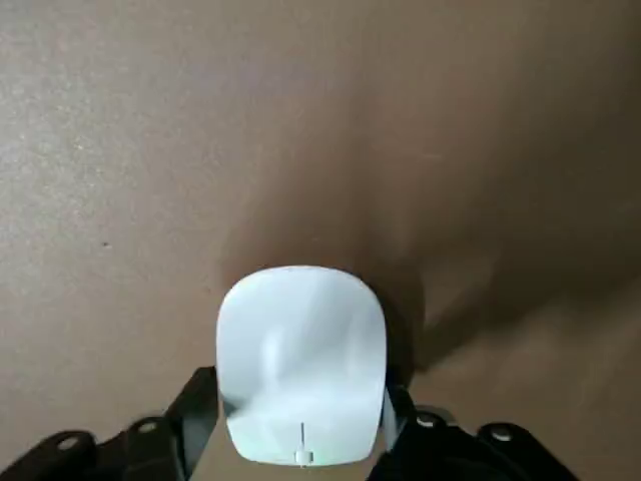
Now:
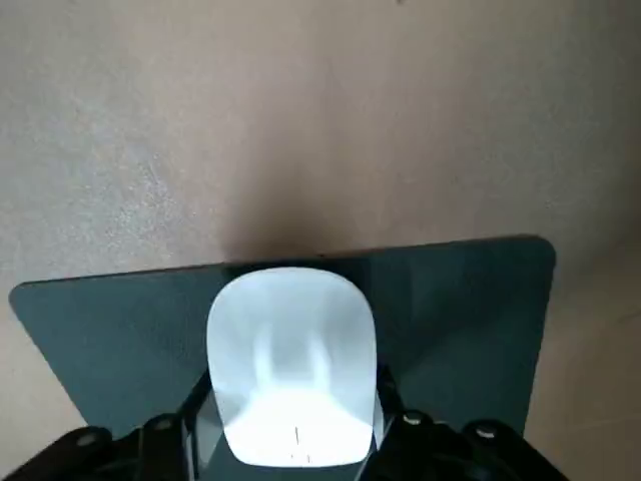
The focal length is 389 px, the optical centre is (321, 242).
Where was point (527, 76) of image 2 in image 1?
out of view
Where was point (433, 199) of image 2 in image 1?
out of view
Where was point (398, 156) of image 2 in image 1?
out of view
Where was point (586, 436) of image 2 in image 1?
out of view
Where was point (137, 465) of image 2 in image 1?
on the gripper
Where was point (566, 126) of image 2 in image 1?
out of view
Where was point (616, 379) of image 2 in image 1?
out of view
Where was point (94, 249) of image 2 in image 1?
out of view
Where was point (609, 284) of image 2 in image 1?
out of view
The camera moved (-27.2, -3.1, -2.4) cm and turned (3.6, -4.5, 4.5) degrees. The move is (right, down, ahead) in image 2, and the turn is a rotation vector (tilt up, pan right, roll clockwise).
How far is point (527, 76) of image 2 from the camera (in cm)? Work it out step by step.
Match in image 1: out of view, so can't triangulate
Estimated depth ≈ 10.8 cm
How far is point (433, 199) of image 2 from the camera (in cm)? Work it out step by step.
Match in image 1: out of view, so can't triangulate
Estimated depth ≈ 12.7 cm
